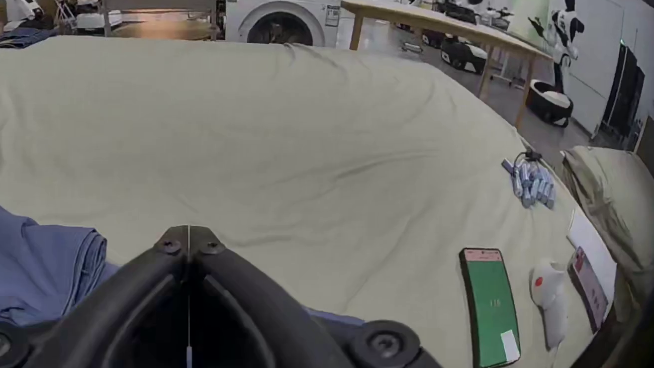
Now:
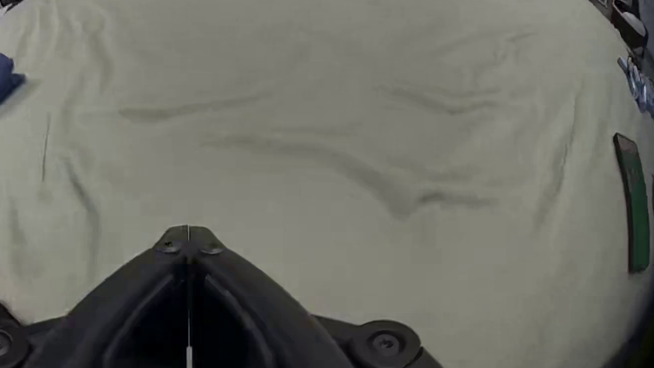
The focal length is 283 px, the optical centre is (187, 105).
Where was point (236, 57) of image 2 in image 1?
[90, 180]
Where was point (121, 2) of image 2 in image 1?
[28, 100]
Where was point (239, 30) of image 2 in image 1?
[102, 155]
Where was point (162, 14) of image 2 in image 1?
[53, 125]
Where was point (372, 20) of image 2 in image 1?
[211, 157]
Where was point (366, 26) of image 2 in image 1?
[202, 163]
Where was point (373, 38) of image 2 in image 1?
[202, 175]
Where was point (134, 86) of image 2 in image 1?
[13, 189]
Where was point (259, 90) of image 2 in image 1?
[95, 211]
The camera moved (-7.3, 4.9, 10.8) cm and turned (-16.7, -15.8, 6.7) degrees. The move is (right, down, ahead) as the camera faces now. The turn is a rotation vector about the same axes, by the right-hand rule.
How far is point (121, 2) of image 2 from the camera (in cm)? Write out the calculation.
Match in image 1: (28, 100)
Lens distortion: too large to triangulate
Estimated depth: about 53.9 cm
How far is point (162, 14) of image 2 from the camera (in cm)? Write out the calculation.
Match in image 1: (53, 125)
Lens distortion: too large to triangulate
Estimated depth: about 43.1 cm
